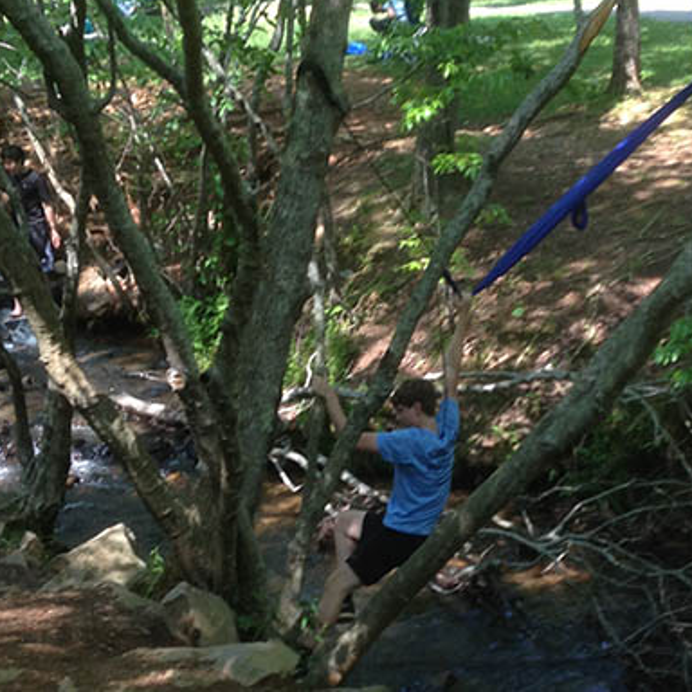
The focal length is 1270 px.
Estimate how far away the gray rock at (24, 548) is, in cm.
663.5
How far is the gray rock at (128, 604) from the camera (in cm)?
559.6
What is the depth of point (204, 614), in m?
5.008
